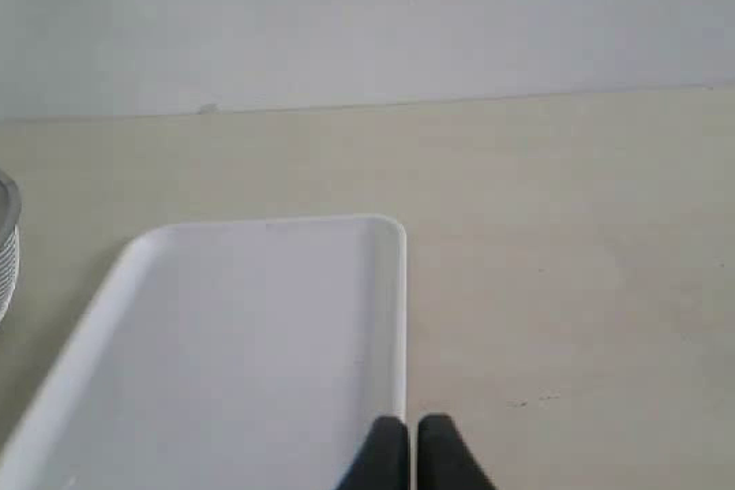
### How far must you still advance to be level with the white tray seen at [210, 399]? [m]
0.236 metres

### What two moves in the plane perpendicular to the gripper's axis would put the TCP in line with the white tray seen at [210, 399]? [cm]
11.4 centimetres left, then 12.4 centimetres down

